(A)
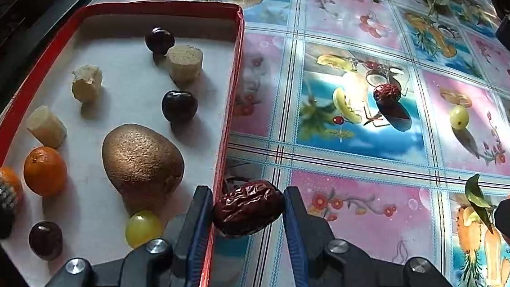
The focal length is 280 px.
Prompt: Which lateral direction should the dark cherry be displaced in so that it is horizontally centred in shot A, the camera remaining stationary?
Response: Right.

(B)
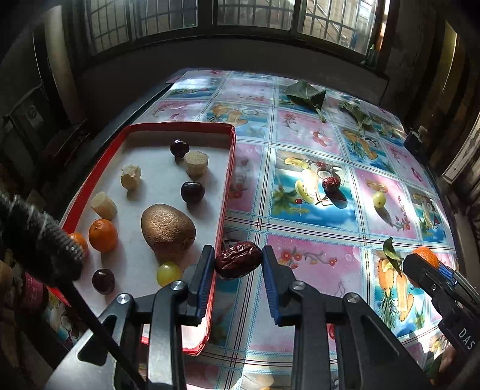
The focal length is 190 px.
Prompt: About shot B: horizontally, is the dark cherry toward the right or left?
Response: Left.

